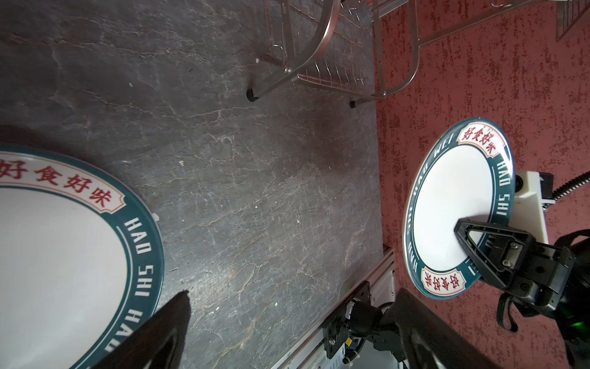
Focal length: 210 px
**does the gripper need to shift left to line up with the plate at (x=464, y=182)**
no

**The plate at (x=464, y=182): how far in front of the fingers, along the direction the hand points (meters)? Roughly is fine.**
0.14

